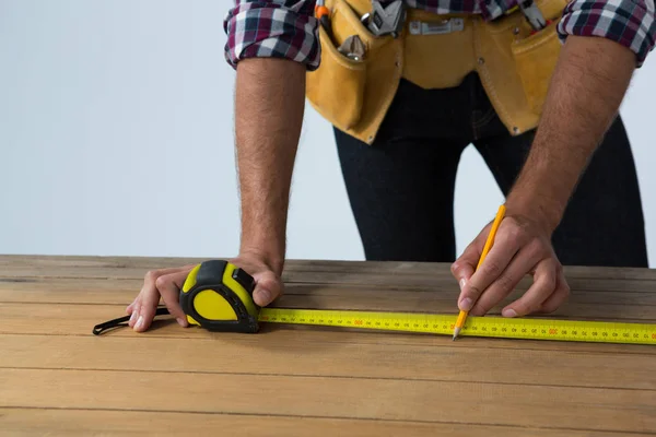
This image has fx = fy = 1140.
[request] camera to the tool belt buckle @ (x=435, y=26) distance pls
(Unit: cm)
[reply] About 160.9 cm
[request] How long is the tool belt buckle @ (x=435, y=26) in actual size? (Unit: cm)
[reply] About 7.9 cm
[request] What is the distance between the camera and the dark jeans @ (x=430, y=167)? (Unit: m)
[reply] About 1.754 m
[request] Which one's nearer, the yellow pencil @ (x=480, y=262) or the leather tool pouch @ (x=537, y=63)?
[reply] The yellow pencil
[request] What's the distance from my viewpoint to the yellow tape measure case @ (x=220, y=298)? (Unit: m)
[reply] About 1.303 m
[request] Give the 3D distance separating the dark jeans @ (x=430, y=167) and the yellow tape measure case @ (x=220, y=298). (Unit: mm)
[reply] About 557 mm
